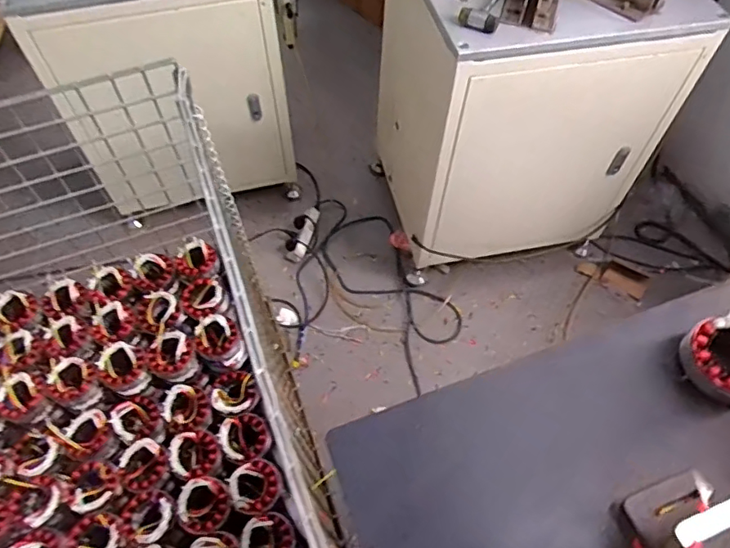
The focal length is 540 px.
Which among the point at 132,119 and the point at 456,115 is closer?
the point at 132,119

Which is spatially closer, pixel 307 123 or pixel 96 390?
pixel 96 390

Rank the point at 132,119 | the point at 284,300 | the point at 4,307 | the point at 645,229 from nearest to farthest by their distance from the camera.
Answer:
the point at 132,119 < the point at 4,307 < the point at 284,300 < the point at 645,229

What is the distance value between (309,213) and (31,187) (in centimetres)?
85.2

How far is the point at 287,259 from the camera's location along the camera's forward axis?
1588 millimetres

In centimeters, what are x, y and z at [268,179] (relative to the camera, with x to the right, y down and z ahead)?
(-29.1, -28.5, 162.7)

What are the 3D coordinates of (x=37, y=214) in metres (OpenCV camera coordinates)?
(-0.581, -0.105, 0.944)

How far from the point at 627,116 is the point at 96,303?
117.7 centimetres

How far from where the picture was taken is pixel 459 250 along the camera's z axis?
1.468 meters

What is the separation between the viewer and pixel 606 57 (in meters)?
1.029

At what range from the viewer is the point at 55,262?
106.9 cm

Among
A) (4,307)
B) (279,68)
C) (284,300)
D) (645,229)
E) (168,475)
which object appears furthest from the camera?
(645,229)

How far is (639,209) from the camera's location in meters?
1.695

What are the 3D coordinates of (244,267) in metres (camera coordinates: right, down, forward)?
(-0.265, -0.014, 1.181)

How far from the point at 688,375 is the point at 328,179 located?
4.380ft

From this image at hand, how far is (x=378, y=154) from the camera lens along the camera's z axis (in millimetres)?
1712

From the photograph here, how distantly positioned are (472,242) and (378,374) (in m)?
0.433

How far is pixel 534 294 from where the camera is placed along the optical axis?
1551 mm

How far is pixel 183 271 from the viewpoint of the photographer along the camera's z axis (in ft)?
3.655

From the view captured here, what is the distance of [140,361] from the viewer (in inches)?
39.10

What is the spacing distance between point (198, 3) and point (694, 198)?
148.4cm

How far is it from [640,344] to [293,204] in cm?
130.2

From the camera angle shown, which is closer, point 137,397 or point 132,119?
point 132,119
